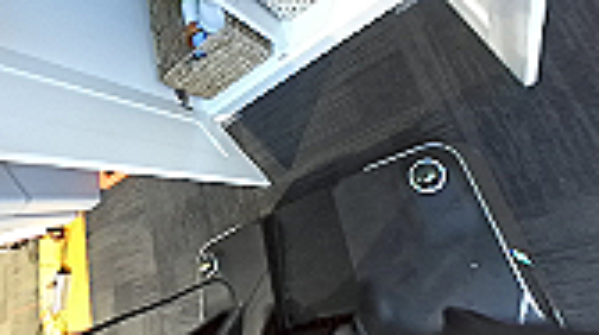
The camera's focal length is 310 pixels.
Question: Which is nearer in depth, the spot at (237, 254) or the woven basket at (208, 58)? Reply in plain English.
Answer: Of the spot at (237, 254) and the woven basket at (208, 58), the lower depth value goes to the spot at (237, 254).

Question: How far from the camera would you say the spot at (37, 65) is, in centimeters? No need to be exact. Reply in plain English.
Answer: The distance from the camera to the spot at (37, 65) is 70 centimeters.

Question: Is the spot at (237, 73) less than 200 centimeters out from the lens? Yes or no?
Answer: Yes

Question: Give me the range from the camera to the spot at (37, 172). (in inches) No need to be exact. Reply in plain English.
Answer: The distance from the camera to the spot at (37, 172) is 54 inches.

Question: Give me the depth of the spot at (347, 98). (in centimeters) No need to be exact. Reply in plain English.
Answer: Relative to the camera, the spot at (347, 98) sits at a depth of 91 centimeters.

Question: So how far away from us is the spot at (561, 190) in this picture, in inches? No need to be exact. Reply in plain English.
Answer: Seen from the camera, the spot at (561, 190) lies at a depth of 25 inches.

